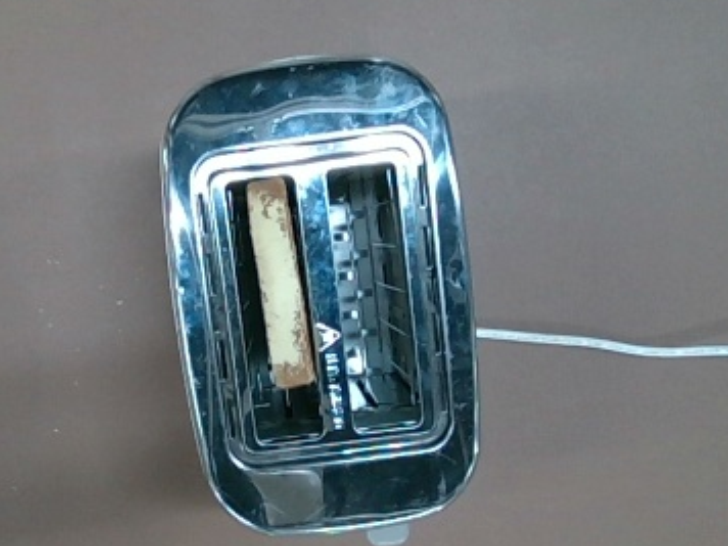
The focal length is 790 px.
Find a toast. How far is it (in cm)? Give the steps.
Location: (275, 309)
Edge pixels: (265, 181), (295, 387)
Size in pixels = sqrt((295 - 265)^2 + (387 - 181)^2) = 208 px
Physical size: about 10.8 cm
Distance from the camera = focal length * physical size / size in pixels = 790 * 10.8 / 208 = 41.0 cm
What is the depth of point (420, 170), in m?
0.406
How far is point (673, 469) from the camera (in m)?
0.605
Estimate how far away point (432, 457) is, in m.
0.419
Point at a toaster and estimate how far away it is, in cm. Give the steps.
Location: (322, 320)
Edge pixels: (290, 62), (353, 529)
Size in pixels = sqrt((353 - 290)^2 + (529 - 62)^2) = 471 px
Physical size: about 24.6 cm
Distance from the camera = focal length * physical size / size in pixels = 790 * 24.6 / 471 = 41.3 cm
